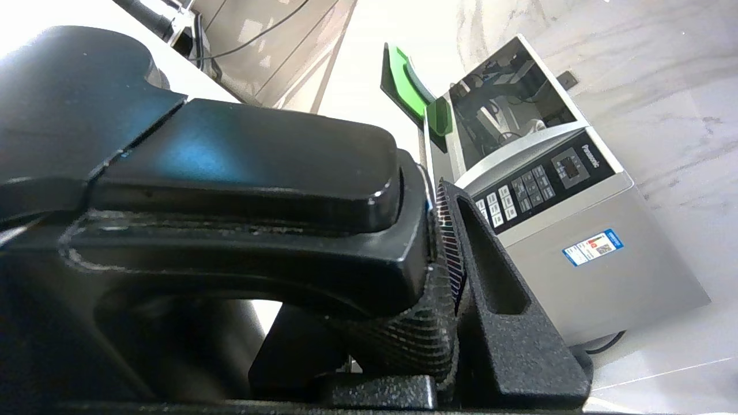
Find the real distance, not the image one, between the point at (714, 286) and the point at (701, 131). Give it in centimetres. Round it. 36 centimetres.
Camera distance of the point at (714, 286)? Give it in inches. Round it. 24 inches.
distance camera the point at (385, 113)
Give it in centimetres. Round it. 82 centimetres.
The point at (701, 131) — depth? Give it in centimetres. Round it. 78 centimetres.
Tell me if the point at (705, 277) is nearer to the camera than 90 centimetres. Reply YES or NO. YES.
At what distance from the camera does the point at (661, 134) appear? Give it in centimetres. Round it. 84 centimetres.
